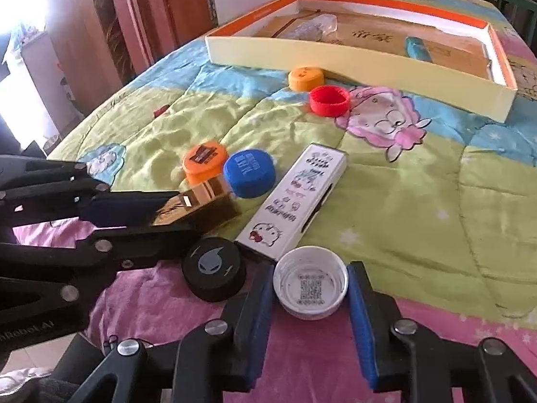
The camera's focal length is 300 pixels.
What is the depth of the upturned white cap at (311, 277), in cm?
12.0
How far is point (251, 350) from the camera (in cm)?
7.0
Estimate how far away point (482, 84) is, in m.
0.19
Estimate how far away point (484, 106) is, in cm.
20.1
